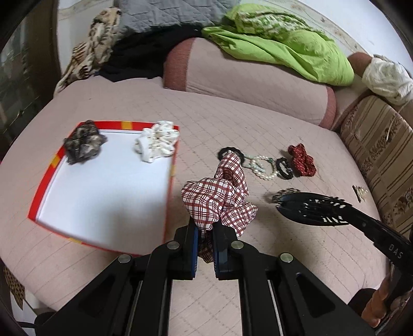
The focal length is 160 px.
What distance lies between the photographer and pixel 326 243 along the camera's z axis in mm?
238

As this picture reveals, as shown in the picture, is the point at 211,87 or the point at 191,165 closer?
the point at 191,165

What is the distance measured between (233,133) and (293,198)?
10.06 inches

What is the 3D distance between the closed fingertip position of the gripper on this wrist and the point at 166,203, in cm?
13.0

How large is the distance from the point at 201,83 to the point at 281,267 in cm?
60.7

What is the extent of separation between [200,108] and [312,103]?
1.633ft

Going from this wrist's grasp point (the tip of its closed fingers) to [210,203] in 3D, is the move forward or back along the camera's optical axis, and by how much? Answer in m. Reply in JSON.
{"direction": "back", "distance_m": 0.027}

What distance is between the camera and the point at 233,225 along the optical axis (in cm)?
12.3

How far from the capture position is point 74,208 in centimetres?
19.6

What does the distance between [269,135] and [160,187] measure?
336mm

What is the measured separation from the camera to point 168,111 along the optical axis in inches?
16.53

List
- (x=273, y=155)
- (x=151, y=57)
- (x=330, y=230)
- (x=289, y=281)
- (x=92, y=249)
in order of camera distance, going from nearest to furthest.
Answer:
(x=289, y=281), (x=92, y=249), (x=330, y=230), (x=273, y=155), (x=151, y=57)

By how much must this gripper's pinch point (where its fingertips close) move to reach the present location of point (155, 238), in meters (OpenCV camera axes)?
(-0.072, 0.059, 0.075)

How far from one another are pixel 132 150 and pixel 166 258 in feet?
0.914

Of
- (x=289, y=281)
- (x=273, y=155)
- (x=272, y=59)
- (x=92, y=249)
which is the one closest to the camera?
(x=289, y=281)

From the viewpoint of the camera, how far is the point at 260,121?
1.525 ft

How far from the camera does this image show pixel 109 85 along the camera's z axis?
1.529ft

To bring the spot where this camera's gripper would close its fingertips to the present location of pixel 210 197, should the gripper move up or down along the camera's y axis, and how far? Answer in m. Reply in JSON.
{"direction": "up", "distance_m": 0.018}

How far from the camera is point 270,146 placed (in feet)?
1.289

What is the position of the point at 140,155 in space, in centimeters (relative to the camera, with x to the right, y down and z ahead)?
(-12.9, -3.4, 29.3)

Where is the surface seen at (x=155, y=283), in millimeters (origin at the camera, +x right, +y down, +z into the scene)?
(-20, 45, 51)

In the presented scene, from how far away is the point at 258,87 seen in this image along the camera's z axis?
52.1 centimetres

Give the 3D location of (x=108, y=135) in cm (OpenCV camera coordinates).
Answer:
(-22.6, -8.7, 31.1)

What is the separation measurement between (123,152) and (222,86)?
17.26 inches

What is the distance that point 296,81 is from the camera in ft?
1.618

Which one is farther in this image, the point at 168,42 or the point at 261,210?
the point at 168,42

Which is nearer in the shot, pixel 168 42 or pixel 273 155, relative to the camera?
pixel 273 155
